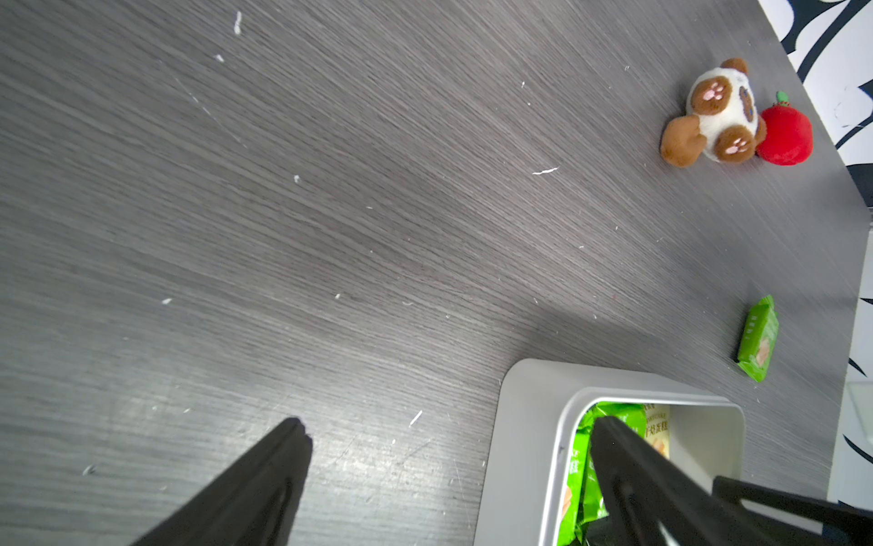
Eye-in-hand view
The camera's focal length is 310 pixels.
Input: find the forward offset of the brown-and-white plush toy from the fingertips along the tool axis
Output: About 22.2cm.
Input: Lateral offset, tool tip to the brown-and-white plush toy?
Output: 24.4cm right.
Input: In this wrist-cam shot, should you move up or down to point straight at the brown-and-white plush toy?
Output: Up.
